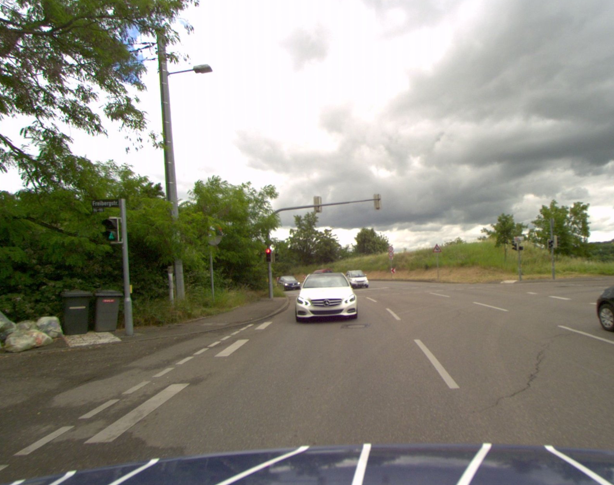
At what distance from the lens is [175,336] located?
993cm

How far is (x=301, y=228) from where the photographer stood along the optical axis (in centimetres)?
6931

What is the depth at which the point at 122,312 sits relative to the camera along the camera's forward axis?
1075cm

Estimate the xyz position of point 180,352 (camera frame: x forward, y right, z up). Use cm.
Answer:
(793, -256, -234)

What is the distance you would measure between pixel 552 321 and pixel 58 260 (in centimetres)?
1236

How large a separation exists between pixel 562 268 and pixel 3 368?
31.7m

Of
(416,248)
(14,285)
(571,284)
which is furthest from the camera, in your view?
(416,248)

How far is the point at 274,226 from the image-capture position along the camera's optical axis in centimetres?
1872

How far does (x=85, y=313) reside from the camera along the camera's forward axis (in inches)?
382

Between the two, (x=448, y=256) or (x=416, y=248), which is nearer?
(x=448, y=256)

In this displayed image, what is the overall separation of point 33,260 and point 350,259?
162ft

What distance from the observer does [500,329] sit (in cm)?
741

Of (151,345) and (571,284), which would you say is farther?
(571,284)

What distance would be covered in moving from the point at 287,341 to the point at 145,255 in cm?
694

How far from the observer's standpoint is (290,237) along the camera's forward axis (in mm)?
66763

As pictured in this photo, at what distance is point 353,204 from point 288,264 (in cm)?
4471

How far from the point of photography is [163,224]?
11.1m

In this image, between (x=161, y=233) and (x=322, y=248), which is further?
(x=322, y=248)

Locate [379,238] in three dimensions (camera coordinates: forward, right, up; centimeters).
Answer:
(6639, 1445, 79)

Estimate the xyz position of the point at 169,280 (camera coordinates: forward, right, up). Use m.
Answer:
(12.19, -4.18, -1.25)

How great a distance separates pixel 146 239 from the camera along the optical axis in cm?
1039

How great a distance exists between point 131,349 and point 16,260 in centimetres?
336

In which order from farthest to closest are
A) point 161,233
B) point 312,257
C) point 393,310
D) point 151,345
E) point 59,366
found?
point 312,257 → point 393,310 → point 161,233 → point 151,345 → point 59,366
